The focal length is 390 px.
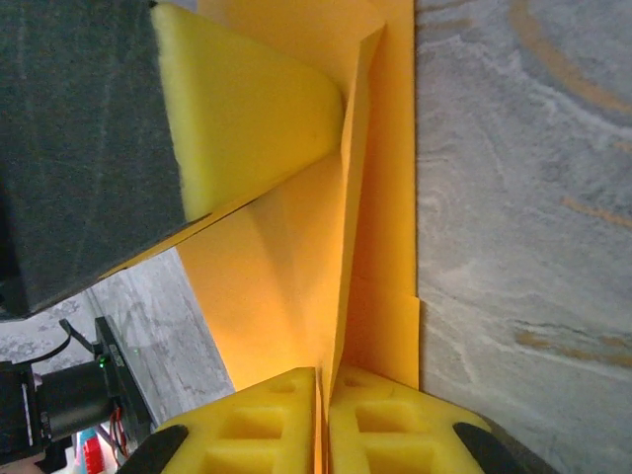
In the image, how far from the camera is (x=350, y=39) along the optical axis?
8.0 centimetres

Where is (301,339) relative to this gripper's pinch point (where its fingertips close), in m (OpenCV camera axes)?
(-0.006, -0.006, 0.018)

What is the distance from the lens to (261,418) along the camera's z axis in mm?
72

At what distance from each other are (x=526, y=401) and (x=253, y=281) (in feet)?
0.29

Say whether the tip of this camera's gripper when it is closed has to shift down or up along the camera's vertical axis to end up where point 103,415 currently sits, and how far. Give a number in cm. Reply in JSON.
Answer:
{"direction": "down", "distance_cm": 13.7}

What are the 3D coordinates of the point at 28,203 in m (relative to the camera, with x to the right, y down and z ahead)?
(-0.048, -0.006, 0.064)

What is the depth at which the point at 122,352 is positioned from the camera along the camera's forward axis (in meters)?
0.38

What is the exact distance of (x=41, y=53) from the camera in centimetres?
6.0

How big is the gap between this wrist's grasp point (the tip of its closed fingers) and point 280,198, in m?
0.05

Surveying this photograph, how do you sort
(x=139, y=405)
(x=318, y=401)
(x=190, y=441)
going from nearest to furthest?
(x=190, y=441)
(x=318, y=401)
(x=139, y=405)

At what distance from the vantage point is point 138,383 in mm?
338

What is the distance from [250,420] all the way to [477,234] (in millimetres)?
53

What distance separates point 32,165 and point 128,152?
0.02 m

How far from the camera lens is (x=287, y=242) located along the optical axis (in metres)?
0.11

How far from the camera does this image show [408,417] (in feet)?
0.23

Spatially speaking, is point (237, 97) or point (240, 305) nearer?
point (237, 97)

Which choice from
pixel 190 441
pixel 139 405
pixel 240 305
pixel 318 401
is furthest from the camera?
pixel 139 405

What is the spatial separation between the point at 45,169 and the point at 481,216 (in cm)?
7.2

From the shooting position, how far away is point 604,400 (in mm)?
53

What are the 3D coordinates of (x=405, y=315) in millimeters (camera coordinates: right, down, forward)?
(18, 16, 79)

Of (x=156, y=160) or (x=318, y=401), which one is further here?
(x=318, y=401)

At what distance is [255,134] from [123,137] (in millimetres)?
22

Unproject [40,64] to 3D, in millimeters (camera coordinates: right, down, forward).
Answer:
(-44, -27, 61)

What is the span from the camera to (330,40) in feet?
0.28

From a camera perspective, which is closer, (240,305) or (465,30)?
(465,30)

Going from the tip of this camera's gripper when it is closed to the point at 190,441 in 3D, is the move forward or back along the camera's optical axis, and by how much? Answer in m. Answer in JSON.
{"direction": "back", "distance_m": 0.033}

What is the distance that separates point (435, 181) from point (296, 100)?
3.1 centimetres
